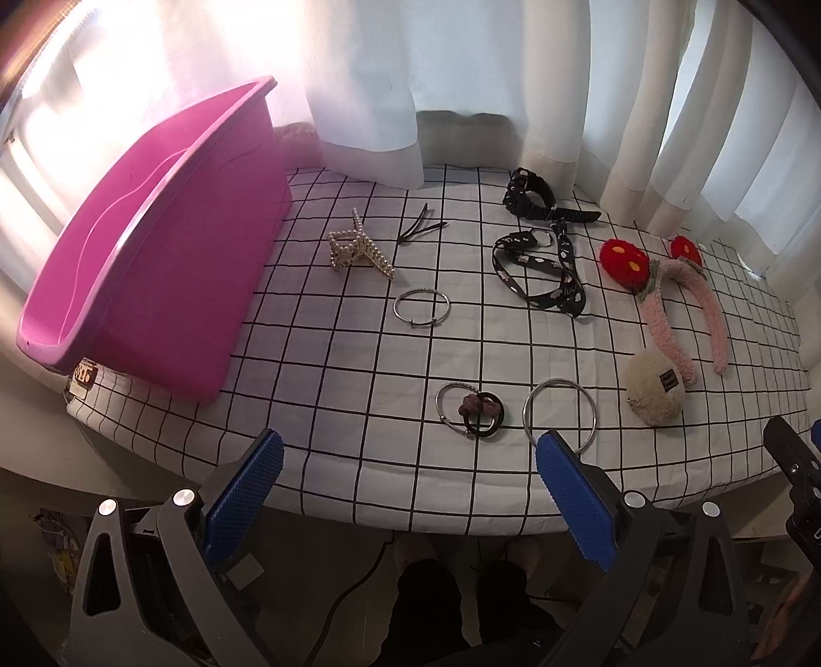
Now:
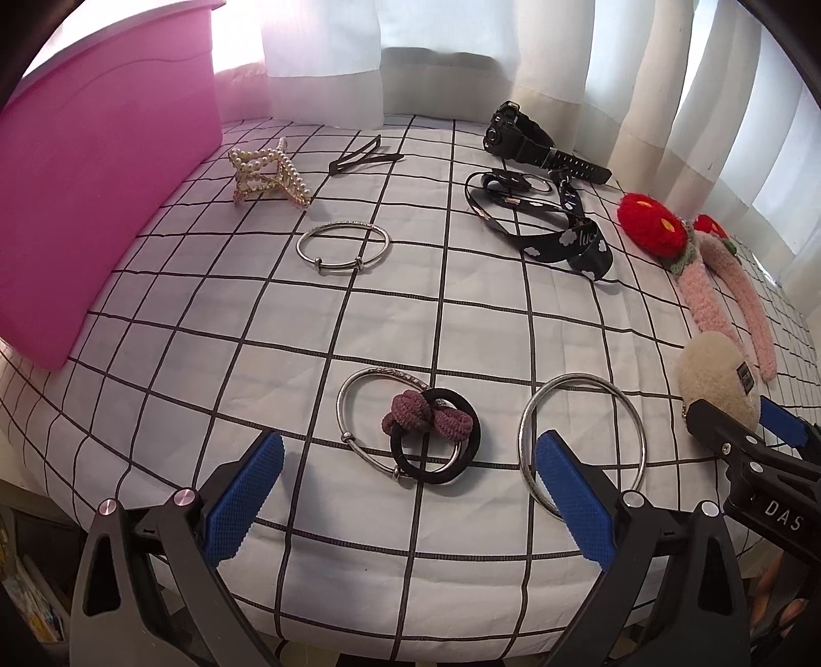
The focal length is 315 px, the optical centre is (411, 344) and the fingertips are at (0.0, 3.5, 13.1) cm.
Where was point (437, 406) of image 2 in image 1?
[484, 400]
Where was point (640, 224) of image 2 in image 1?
[613, 267]
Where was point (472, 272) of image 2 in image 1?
[498, 320]
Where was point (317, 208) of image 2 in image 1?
[398, 276]
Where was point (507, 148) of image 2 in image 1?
[520, 210]
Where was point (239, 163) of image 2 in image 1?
[338, 247]
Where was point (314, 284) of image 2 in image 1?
[410, 335]
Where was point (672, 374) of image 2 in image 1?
[623, 373]
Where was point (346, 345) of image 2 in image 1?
[435, 371]
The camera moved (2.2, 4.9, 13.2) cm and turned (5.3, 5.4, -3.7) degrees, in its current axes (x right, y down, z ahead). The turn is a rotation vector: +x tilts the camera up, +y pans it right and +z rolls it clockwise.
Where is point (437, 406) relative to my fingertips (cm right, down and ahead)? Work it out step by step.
Match in image 1: (484, 400)
Lens distortion: too large to triangulate
Estimated depth ≈ 11.9 cm
Right of the camera = (x − centre x) × depth / focal length = (437 − 411) × 11.9 / 315 = 1.0 cm
Down from the camera = (y − centre y) × depth / focal length = (406 − 344) × 11.9 / 315 = 2.3 cm
From the fingertips = (right, down, depth) − fingertips = (1.0, 2.3, 11.9) − (0.0, 3.5, 13.1) = (1.0, -1.2, -1.2) cm
Between the fingers? maybe
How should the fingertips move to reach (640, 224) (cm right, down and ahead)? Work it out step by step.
Match in image 1: (613, 267)
Lens distortion: too large to triangulate
Estimated depth ≈ 18.3 cm
Right of the camera ≈ 17.8 cm
Down from the camera ≈ -9.2 cm
From the fingertips = (right, down, depth) − fingertips = (17.8, -9.2, 18.3) − (0.0, 3.5, 13.1) = (17.8, -12.7, 5.2) cm
Between the fingers? no
